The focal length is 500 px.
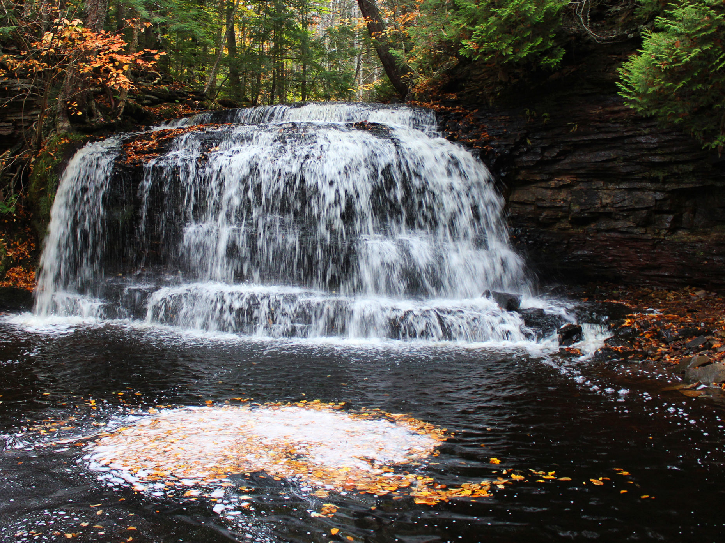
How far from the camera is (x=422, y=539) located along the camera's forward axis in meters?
2.69

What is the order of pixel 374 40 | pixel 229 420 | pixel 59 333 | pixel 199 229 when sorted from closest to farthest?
1. pixel 229 420
2. pixel 59 333
3. pixel 199 229
4. pixel 374 40

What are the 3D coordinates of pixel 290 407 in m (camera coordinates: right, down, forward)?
(-0.68, 1.27, 4.67)

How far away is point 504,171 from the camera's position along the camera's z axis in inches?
391

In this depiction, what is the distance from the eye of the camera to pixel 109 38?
30.3 ft

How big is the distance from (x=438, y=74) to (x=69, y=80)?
810 cm

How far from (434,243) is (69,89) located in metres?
8.24

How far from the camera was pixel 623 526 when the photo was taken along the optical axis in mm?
2921

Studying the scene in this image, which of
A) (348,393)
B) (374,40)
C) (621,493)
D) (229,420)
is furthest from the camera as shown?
(374,40)

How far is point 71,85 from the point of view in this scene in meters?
10.3

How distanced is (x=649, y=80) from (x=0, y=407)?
29.3ft

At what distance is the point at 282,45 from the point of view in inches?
705

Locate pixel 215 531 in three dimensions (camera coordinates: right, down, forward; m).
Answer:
(-0.79, 1.40, 2.67)

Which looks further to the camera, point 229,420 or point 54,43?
point 54,43

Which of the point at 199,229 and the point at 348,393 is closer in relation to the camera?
the point at 348,393

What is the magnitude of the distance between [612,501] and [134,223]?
8.88 meters

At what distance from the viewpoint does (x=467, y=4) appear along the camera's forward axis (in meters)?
9.06

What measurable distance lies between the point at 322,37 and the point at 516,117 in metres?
12.0

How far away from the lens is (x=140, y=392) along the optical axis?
4.95 metres

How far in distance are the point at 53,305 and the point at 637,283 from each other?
399 inches

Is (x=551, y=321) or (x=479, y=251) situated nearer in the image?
(x=551, y=321)

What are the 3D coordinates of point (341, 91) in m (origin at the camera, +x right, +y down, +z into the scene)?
(-0.82, -6.88, 19.27)

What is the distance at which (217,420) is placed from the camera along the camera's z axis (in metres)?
4.28
